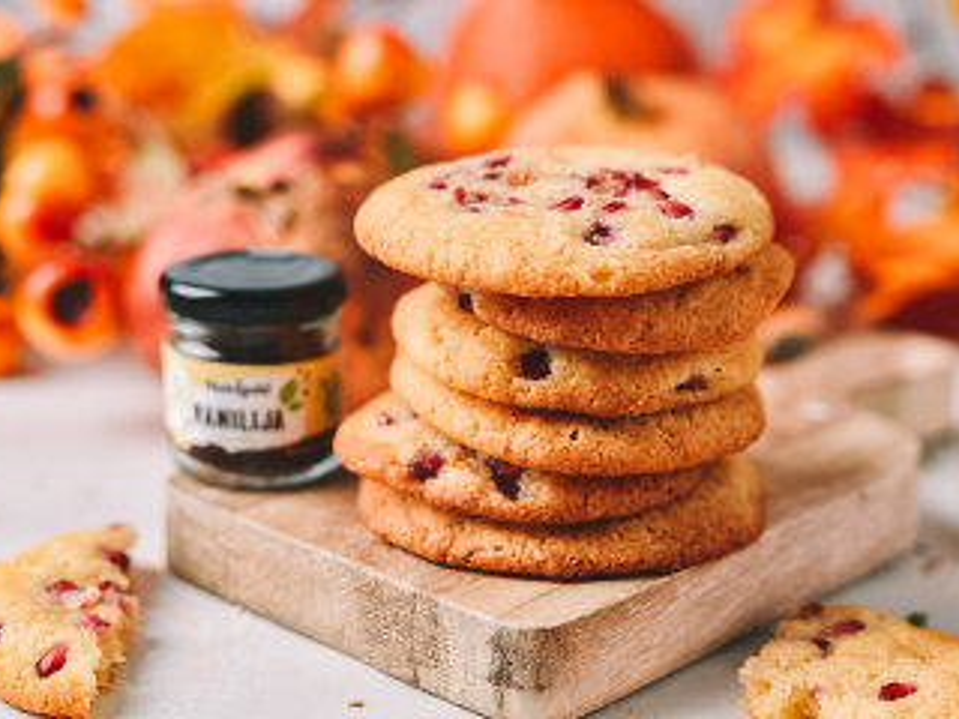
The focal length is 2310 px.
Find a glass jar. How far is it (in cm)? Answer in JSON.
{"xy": [253, 366], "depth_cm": 54.4}
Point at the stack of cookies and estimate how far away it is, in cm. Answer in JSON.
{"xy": [570, 363], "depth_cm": 50.4}
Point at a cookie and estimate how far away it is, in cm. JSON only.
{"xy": [564, 223], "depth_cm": 50.3}
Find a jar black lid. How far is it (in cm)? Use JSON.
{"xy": [253, 286], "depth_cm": 54.8}
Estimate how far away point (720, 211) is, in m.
0.52
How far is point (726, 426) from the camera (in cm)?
52.3
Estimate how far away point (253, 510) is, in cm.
54.4
